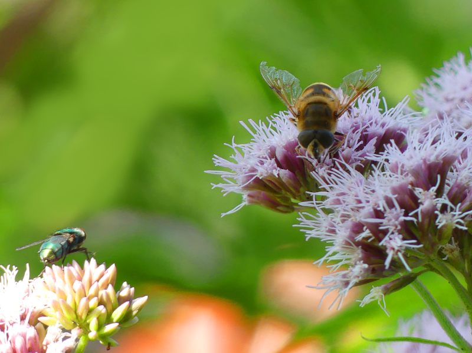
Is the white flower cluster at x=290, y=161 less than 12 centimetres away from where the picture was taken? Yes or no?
yes
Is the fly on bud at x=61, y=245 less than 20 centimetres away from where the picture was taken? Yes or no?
yes
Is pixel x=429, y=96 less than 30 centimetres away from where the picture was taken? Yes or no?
yes
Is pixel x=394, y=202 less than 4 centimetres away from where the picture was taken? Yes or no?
no
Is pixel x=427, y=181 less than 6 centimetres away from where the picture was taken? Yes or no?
no
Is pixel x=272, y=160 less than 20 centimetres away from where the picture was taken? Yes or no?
yes
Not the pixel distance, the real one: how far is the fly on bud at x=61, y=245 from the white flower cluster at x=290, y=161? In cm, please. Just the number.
3.2
